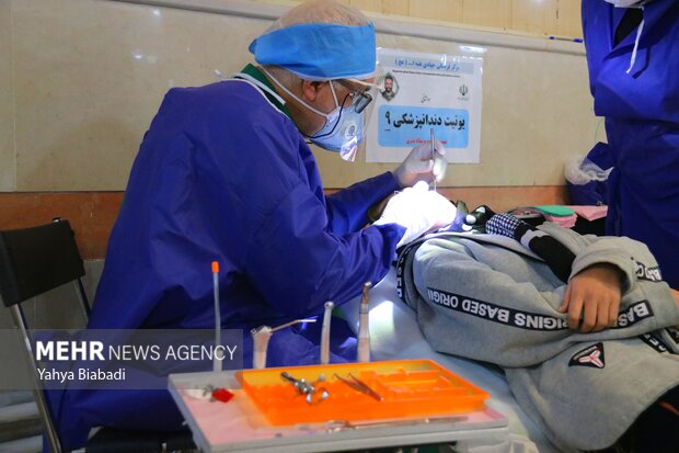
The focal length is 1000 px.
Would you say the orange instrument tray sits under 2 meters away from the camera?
yes
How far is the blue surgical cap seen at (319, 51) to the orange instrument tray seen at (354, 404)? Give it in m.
0.75 meters
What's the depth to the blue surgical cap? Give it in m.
1.76 meters
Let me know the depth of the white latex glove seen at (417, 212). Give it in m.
1.87 meters
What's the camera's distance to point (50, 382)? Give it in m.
1.65 meters
